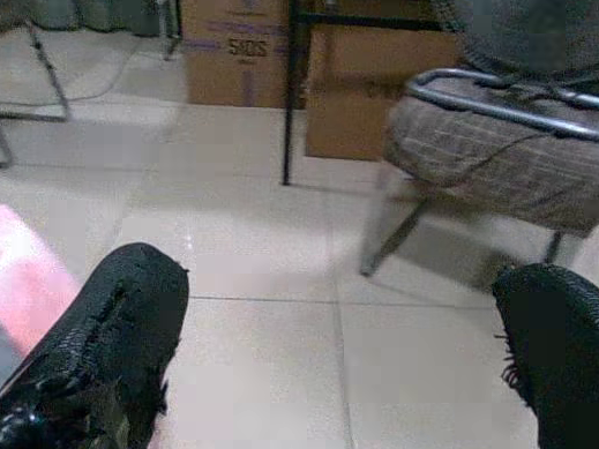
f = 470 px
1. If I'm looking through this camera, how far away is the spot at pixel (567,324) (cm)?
Around 7.6 centimetres.
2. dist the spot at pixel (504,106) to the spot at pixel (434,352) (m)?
0.465 metres or so.
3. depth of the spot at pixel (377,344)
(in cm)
About 89.3 centimetres from the camera.
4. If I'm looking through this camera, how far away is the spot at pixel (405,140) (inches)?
Somewhere near 31.8 inches.
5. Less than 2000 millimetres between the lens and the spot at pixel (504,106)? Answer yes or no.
Yes.
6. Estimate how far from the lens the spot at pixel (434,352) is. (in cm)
I'd estimate 88.0 centimetres.
